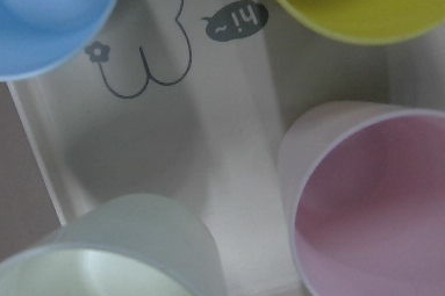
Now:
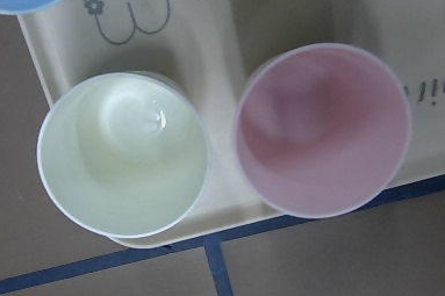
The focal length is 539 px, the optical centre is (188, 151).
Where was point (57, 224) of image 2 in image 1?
out of view
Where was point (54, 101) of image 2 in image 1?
[46, 169]
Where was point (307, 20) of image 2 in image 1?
[359, 67]
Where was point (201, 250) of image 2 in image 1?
out of view
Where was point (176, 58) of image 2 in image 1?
[198, 115]
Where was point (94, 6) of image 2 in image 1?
[98, 52]
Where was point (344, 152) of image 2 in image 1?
[421, 237]
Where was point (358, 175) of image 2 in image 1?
out of view
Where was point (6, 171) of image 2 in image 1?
out of view
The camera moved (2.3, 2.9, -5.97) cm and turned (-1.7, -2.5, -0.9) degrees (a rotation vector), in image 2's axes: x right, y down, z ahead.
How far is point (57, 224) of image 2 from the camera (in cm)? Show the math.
Same point in image 1: out of view, so can't triangulate
Estimated depth ≈ 33.9 cm
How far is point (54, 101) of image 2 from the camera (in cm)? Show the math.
Same point in image 1: (46, 169)
Lens distortion: small
With the camera's turn undone = (46, 169) rotated by (1.7, 2.5, 0.9) degrees = (71, 151)
Parallax in y = 151 − 101 = 50 px
Pixels from centre = 151 − 151 = 0 px
Depth = (focal length × move down − pixels from centre × move ahead) ÷ parallax = (539 × 2.9 − 0 × (-5.97)) ÷ 50 = (1563.1 − 0) ÷ 50 = 1563.1 ÷ 50 = 31.3 cm
